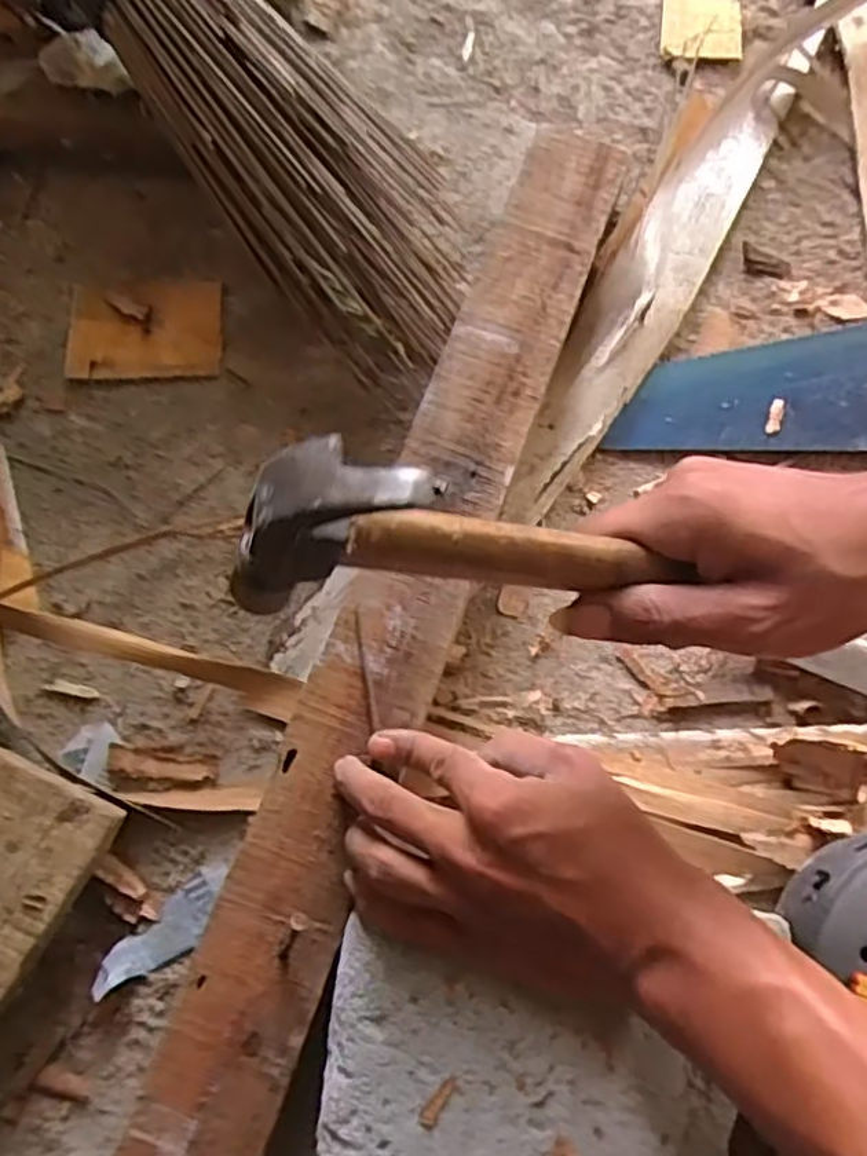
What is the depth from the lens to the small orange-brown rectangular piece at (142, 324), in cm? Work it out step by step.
Edge pixels: (67, 330), (222, 330)
Physical size parallel to the image plane ≈ 9.3 cm
Size in pixels = 222 - 67 = 155 px
Focal length ≈ 830 px
Distance = focal length × physical size / size in pixels = 830 × 9.3 / 155 = 49.8 cm
